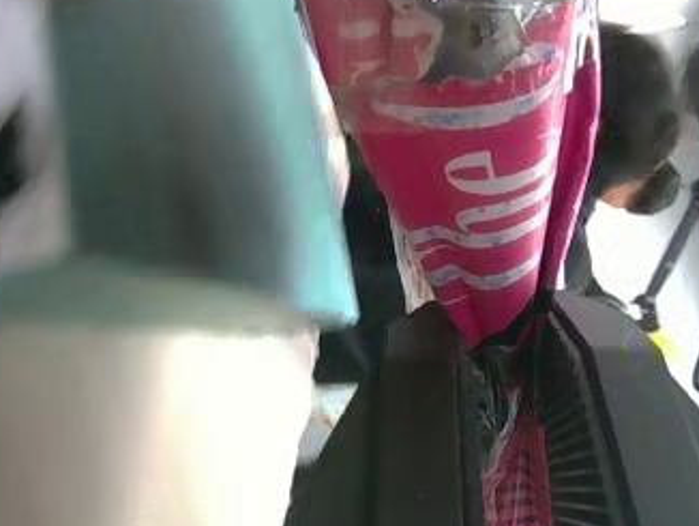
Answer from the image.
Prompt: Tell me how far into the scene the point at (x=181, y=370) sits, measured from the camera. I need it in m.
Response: 0.224

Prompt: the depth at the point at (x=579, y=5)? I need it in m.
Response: 0.063

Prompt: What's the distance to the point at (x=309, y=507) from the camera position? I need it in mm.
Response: 67

